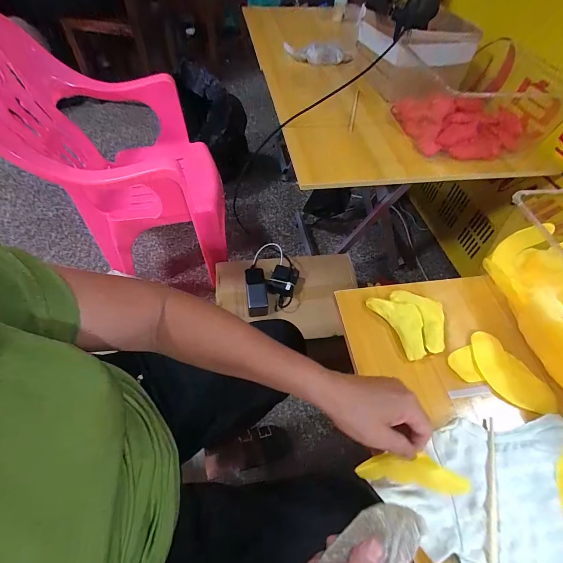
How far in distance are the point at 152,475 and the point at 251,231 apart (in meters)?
1.046

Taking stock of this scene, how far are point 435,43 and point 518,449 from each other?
2.849 ft

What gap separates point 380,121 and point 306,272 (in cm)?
43.9

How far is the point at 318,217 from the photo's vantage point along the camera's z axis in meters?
1.279

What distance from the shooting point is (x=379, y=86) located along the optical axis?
812mm

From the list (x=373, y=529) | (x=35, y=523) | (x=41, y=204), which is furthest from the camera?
(x=41, y=204)

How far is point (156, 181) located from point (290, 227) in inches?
27.33

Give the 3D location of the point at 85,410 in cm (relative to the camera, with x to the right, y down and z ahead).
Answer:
(-14.4, 9.5, 22.2)

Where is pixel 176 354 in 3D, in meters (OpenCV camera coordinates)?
(-0.118, 0.081, 0.337)

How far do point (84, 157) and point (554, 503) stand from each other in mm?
1218

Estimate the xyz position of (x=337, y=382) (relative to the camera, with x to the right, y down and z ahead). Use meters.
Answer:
(0.053, 0.097, 0.290)

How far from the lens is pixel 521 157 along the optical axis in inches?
26.33

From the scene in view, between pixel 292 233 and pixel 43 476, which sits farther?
pixel 292 233

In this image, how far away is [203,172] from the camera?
1.040m

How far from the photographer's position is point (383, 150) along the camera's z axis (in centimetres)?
68.4

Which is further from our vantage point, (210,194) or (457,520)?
(210,194)

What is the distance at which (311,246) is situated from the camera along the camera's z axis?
50.67 inches

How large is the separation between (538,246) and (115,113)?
6.872ft

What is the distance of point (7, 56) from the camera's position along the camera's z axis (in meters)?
0.788

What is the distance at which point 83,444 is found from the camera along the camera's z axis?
21.7 centimetres

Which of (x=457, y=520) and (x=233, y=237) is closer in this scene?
(x=457, y=520)

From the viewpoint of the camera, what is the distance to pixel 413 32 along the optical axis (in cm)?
69.1

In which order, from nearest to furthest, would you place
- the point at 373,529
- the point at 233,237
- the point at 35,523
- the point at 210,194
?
1. the point at 35,523
2. the point at 373,529
3. the point at 210,194
4. the point at 233,237
